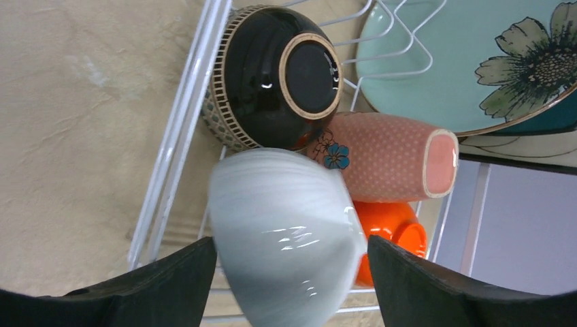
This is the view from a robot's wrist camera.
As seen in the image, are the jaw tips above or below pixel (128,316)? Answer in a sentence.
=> In the image, the jaw tips are above pixel (128,316).
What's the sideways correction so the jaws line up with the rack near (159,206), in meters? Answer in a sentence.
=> Compared with the fingertips, the rack near (159,206) sits off to the side by 0.096 m to the left.
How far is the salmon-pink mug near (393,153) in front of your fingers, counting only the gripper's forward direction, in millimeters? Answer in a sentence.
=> Along the tool axis, the salmon-pink mug near (393,153) sits beyond the tool tip by 66 mm.
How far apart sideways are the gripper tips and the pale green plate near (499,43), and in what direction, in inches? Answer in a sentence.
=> The sideways correction needed to align the end effector with the pale green plate near (499,43) is 6.8 in to the right.
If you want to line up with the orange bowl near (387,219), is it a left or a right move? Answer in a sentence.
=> To grasp the orange bowl near (387,219), the jaws have to slide right.
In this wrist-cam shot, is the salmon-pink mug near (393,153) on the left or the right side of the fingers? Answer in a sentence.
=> Compared with the jaws, the salmon-pink mug near (393,153) is off to the right.
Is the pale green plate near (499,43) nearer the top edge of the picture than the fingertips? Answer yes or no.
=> Yes.
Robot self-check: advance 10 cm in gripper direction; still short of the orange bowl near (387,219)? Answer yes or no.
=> No.
